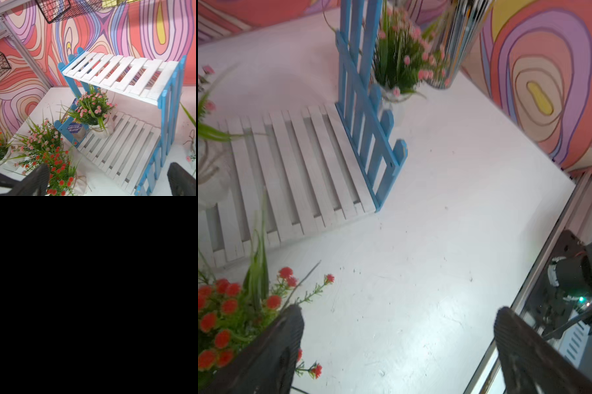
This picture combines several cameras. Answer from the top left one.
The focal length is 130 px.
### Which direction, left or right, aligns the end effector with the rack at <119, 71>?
right

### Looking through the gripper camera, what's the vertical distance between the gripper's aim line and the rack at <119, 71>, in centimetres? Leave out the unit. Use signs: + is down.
-1.2

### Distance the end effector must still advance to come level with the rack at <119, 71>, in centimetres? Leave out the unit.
21.4

